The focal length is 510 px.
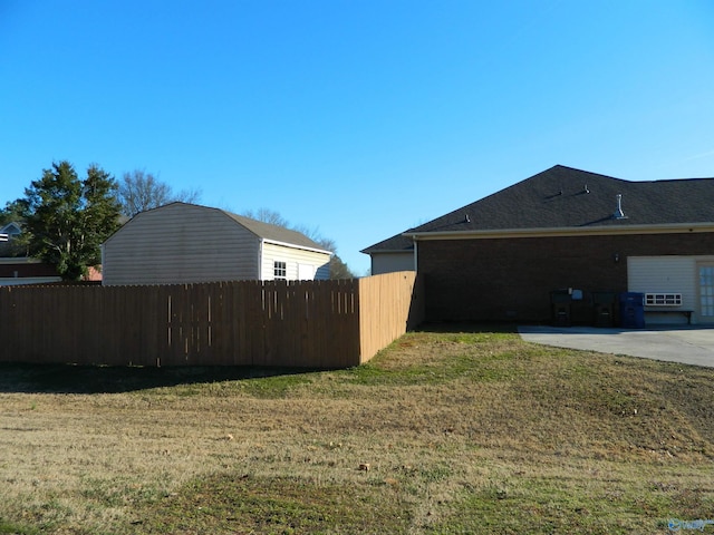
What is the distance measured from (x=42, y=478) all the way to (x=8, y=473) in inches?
18.3

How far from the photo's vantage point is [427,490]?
4.33m

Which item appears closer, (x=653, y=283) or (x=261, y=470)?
(x=261, y=470)

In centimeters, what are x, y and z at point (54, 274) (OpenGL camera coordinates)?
(-1845, -44, -3102)

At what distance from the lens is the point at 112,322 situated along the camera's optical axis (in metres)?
10.9

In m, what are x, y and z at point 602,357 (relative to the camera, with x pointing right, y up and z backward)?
(4.83, -1.76, -10.00)

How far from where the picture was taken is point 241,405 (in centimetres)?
787

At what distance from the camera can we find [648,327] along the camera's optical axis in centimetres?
1614

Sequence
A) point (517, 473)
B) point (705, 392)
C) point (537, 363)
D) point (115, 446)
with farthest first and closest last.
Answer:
point (537, 363) > point (705, 392) > point (115, 446) > point (517, 473)

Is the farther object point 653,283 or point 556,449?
point 653,283

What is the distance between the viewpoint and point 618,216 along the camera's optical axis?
1778 centimetres

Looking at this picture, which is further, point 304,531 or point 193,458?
point 193,458

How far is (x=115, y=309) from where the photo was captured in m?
10.9

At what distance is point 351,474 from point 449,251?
48.5 ft

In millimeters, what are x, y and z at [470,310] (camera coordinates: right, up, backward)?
(4153, -1575, -18672)

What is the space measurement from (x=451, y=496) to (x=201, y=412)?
456cm

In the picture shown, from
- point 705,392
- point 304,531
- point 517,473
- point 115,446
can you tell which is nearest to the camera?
point 304,531

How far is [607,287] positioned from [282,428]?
14.8 metres

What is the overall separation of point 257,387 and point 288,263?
9.95 metres

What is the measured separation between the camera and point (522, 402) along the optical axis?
23.9 ft

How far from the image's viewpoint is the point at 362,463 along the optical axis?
16.8ft

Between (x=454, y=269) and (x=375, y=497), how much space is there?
49.6 feet

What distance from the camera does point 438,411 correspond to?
276 inches
